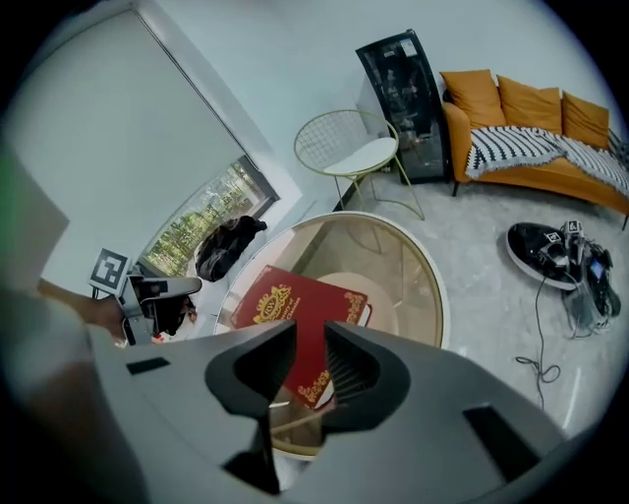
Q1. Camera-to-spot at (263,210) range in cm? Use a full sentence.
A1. Seen from the camera, the spot at (263,210) lies at a depth of 101.4 centimeters.

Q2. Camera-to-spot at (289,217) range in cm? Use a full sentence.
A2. Seen from the camera, the spot at (289,217) lies at a depth of 83.1 centimeters.

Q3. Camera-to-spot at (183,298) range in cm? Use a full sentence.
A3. Seen from the camera, the spot at (183,298) lies at a depth of 19.7 centimeters.

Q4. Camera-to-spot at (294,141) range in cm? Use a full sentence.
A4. Seen from the camera, the spot at (294,141) lies at a depth of 75.6 centimeters.

